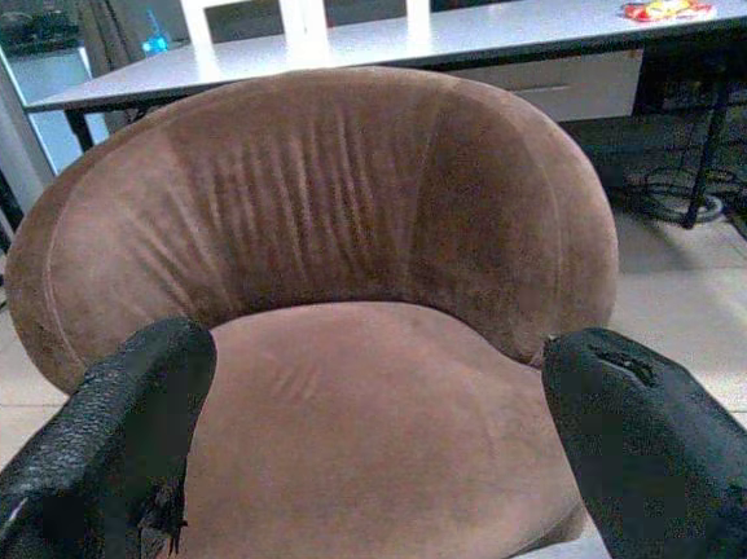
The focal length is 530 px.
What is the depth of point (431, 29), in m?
1.147
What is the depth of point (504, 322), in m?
0.738
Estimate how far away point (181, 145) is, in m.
0.852
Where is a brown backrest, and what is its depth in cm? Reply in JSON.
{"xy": [339, 184], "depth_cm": 85.4}
